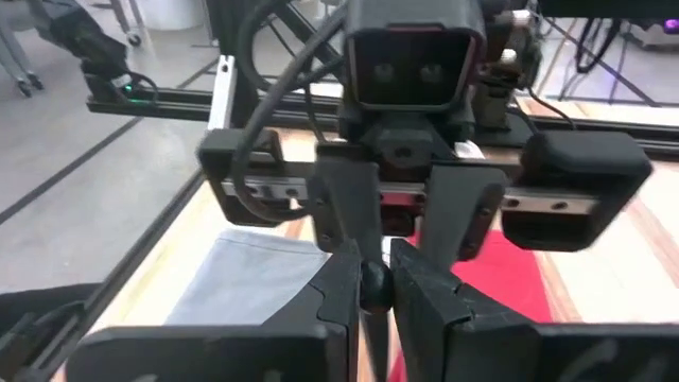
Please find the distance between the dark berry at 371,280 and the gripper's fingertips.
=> I'd put it at 1.4 cm.
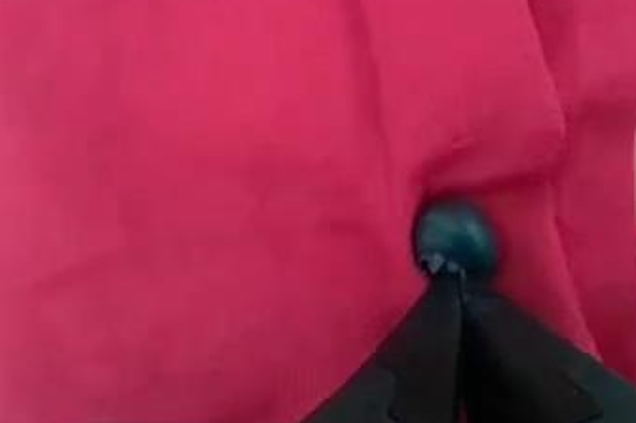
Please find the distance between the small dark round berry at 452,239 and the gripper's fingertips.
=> I'd put it at 1.2 cm.
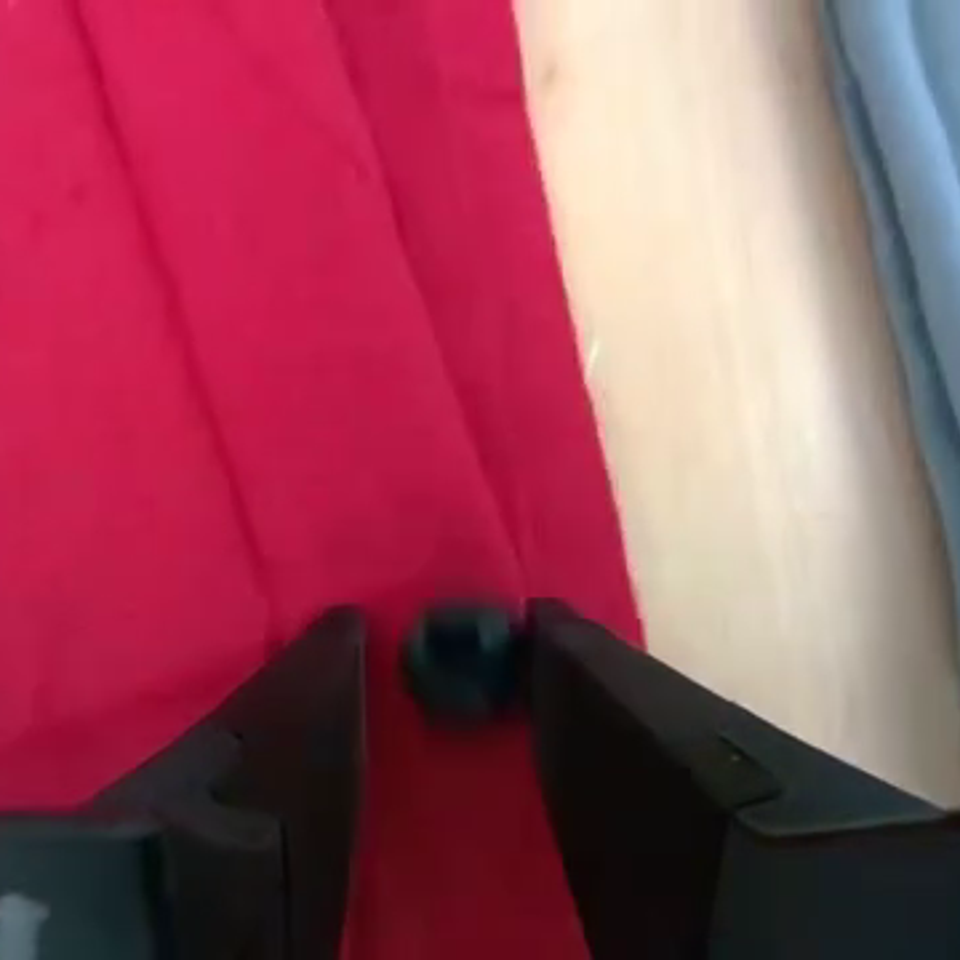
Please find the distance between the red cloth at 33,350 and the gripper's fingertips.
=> I'd put it at 6.6 cm.
